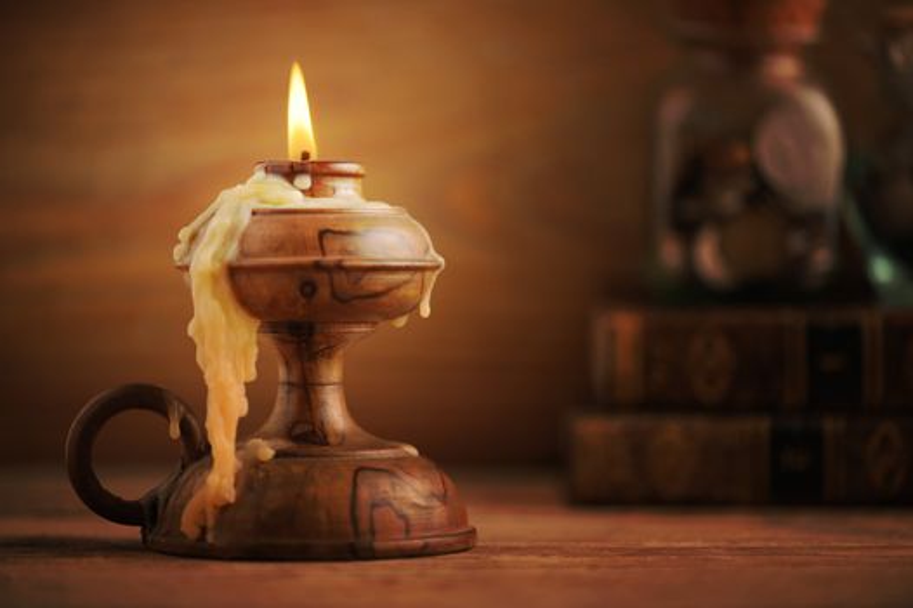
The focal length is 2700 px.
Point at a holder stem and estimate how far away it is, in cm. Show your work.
Pixel: (316, 393)
Edge pixels: (302, 323), (330, 454)
Span in pixels = sqrt((330 - 302)^2 + (454 - 323)^2) = 134 px
Real span ≈ 4.3 cm
Depth = focal length * real span / span in pixels = 2700 * 4.3 / 134 = 86.6 cm
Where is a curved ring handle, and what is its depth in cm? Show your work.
Pixel: (98, 421)
Edge pixels: (78, 495), (170, 393)
Span in pixels = sqrt((170 - 78)^2 + (495 - 393)^2) = 137 px
Real span ≈ 4.5 cm
Depth = focal length * real span / span in pixels = 2700 * 4.5 / 137 = 88.7 cm
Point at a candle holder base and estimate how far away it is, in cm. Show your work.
Pixel: (320, 509)
Edge pixels: (153, 516), (462, 506)
Span in pixels = sqrt((462 - 153)^2 + (516 - 506)^2) = 309 px
Real span ≈ 9.8 cm
Depth = focal length * real span / span in pixels = 2700 * 9.8 / 309 = 85.6 cm
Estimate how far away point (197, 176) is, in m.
1.207
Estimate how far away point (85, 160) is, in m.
1.214
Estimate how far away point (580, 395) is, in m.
1.214
